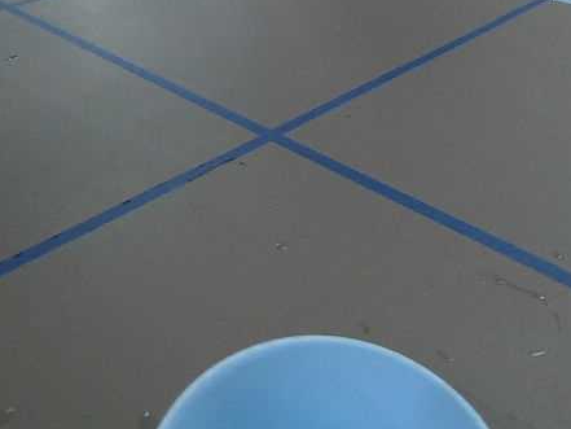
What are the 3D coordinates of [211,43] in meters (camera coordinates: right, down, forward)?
(-0.066, -0.153, 0.536)

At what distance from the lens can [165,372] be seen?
0.246 metres

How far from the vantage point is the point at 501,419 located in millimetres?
230

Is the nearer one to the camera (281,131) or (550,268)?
(550,268)

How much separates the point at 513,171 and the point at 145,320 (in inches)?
9.30

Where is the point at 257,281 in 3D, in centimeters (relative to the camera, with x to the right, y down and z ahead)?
(-1.4, 3.3, 29.0)

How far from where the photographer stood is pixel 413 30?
1.827 ft

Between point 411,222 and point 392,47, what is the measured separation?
0.248 metres

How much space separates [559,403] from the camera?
235mm

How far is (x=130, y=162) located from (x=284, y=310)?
0.162m

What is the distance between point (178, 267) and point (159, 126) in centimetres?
15.0

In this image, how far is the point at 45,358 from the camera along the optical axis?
253 millimetres

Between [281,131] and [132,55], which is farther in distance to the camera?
[132,55]

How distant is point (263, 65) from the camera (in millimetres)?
496

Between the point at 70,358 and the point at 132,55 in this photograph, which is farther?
the point at 132,55

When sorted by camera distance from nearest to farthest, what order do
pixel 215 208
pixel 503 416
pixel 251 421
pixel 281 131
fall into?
1. pixel 251 421
2. pixel 503 416
3. pixel 215 208
4. pixel 281 131

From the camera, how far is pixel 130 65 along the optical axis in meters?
0.499

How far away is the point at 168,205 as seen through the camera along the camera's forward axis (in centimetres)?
34.1

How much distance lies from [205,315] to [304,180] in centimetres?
12.0

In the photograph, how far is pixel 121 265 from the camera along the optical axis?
0.300 m

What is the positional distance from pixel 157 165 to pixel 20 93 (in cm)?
16.2

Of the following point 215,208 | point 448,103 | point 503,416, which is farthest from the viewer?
point 448,103

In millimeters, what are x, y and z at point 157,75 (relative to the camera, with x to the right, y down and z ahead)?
(-104, -112, 482)
